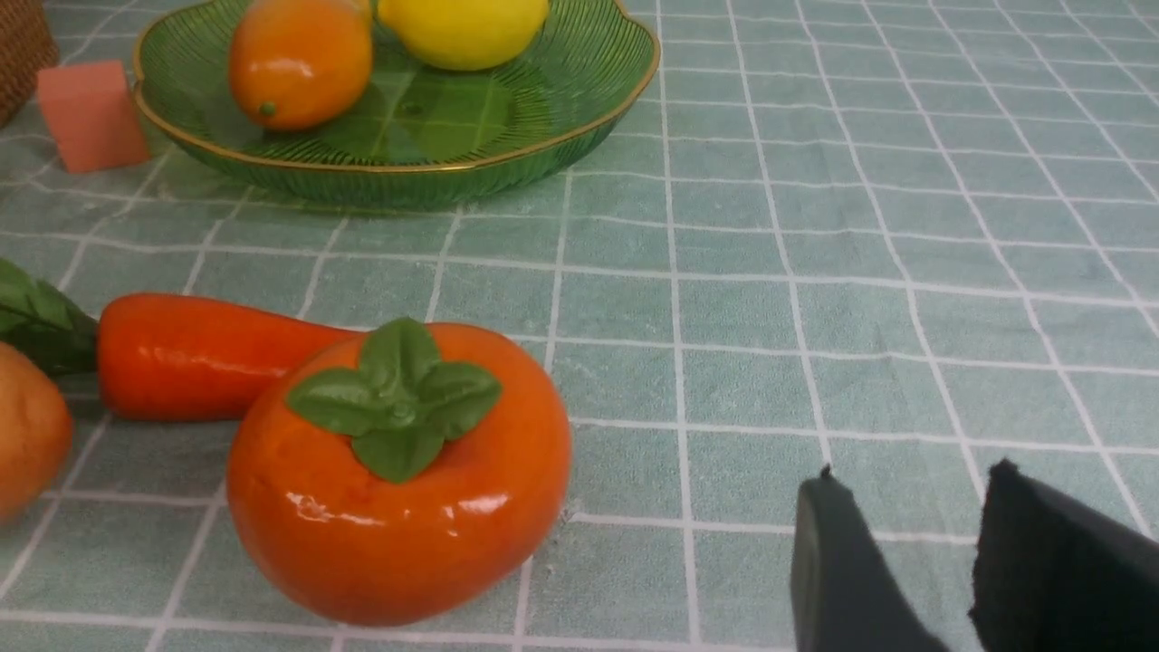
**When you look at this photo, can you tell me which of the two, the persimmon near 400,465 or the basket near 30,52, is positioned farther away from the camera that took it?
a: the basket b: the persimmon**
a

**Jaw opening for the persimmon near 400,465?
a: 0.06 m b: 0.09 m**
b

